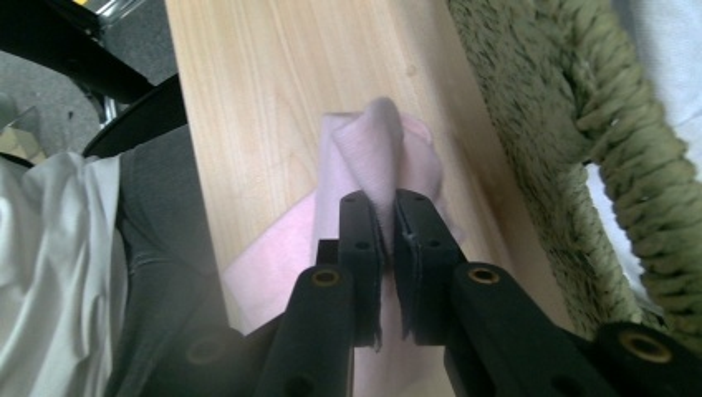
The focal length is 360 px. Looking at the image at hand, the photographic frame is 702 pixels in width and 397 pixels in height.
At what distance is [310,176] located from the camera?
20.7 centimetres

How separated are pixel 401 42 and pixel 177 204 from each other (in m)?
0.268

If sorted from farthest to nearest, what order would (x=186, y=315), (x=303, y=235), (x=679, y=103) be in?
1. (x=186, y=315)
2. (x=303, y=235)
3. (x=679, y=103)

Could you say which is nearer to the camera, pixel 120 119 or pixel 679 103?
pixel 679 103

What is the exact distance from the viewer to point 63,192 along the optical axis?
1.138 ft

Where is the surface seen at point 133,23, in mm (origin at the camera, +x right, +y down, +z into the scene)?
(-772, -619, 1269)

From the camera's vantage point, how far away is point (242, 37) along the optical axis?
0.235 m

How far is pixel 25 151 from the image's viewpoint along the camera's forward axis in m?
1.385

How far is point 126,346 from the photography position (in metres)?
0.316

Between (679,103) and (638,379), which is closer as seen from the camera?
(638,379)

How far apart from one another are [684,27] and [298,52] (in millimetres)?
176

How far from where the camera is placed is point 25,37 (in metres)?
0.386

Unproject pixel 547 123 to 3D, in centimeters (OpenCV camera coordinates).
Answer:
(5.0, -1.9, 9.1)

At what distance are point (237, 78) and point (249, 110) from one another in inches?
0.96

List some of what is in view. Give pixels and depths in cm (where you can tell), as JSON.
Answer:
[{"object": "pink sock", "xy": [376, 156], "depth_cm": 11.3}, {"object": "basket wall", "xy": [530, 149]}]

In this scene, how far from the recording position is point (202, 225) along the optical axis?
34.9 cm

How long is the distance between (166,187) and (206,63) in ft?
0.529

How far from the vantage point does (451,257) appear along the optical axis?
3.04 inches
